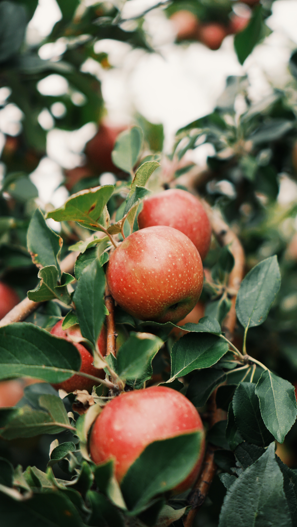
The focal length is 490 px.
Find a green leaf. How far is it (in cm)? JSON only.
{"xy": [90, 302], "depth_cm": 37.7}
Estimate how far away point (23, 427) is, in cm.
36.3
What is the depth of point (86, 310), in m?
0.381
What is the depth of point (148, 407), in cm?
35.4
